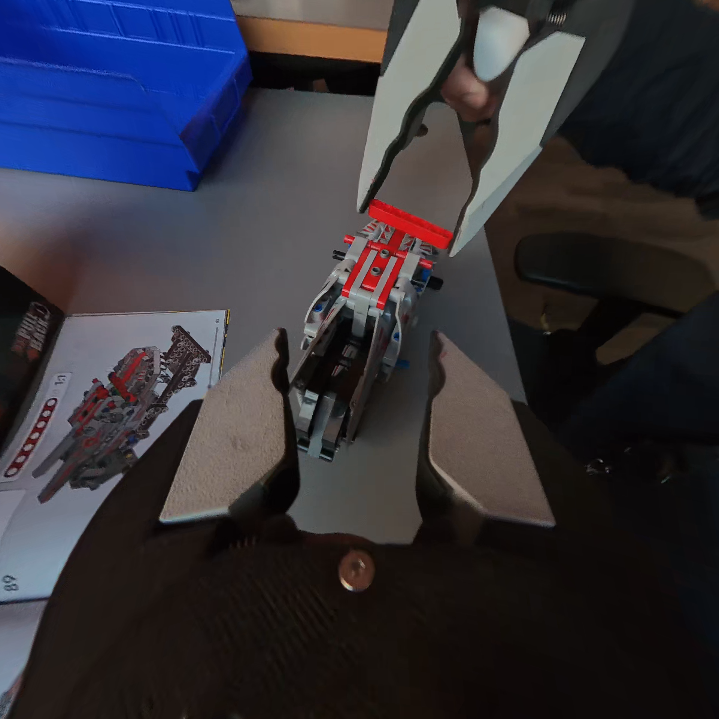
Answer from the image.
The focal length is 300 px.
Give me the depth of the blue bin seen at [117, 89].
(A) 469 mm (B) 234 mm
(B)

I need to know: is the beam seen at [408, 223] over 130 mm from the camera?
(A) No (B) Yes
(B)

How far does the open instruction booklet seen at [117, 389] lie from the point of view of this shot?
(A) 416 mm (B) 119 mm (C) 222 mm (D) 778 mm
(C)

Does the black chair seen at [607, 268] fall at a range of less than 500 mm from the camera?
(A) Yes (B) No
(A)

